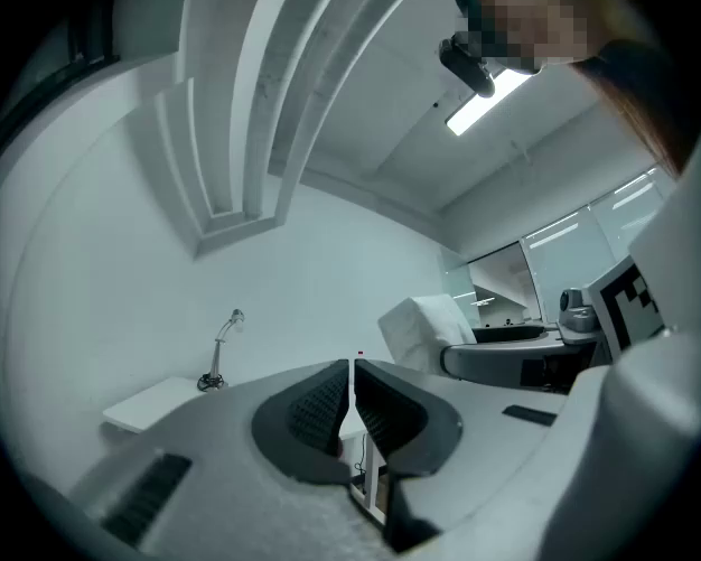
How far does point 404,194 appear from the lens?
2.527 meters

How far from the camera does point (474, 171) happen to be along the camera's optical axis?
6.964 ft

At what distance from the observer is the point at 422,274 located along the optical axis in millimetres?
1772

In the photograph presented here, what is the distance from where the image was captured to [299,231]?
126.6 centimetres

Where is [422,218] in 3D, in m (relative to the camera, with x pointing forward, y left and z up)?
(2.545, -1.182, 1.007)

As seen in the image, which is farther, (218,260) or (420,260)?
(420,260)

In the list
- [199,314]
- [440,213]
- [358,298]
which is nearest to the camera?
[199,314]

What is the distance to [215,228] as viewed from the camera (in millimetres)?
968

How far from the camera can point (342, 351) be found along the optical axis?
3.631 ft

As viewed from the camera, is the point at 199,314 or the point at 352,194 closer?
the point at 199,314

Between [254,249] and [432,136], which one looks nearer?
[254,249]

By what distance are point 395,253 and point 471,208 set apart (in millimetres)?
2052

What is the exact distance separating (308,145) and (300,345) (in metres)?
1.119

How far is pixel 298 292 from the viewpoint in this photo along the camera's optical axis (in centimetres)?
110.9

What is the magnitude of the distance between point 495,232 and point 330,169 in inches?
102.46

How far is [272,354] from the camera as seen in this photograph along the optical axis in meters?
0.909

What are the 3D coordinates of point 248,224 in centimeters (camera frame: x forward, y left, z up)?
(109.1, 75.0, 40.9)

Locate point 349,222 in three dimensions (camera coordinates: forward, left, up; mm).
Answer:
(1540, 5, 551)

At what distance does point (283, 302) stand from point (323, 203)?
984mm

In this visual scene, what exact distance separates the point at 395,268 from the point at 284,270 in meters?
1.019

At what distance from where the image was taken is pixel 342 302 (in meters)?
1.228

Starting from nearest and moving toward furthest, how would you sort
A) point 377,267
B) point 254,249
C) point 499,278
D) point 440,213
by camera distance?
point 254,249 → point 377,267 → point 440,213 → point 499,278

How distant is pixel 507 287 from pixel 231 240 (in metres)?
5.540
